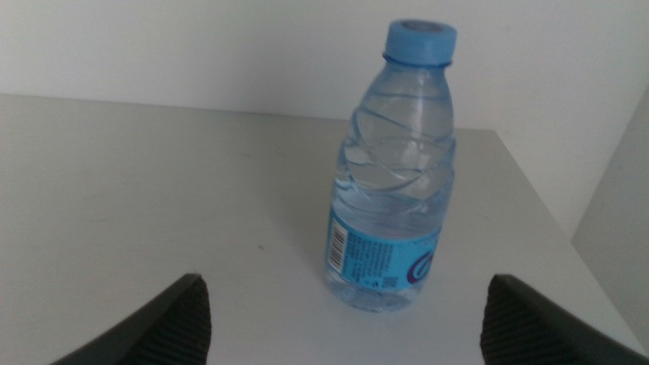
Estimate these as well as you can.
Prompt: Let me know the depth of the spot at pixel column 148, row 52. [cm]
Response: 46.7 cm

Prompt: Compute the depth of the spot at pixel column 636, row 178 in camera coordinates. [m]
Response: 0.480 m

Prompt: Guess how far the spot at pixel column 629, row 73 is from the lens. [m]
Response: 0.463 m

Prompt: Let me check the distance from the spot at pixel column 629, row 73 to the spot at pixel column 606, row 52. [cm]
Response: 3.7 cm

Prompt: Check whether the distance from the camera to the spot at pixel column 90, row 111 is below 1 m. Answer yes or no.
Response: Yes

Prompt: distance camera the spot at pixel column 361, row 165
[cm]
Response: 22.5 cm

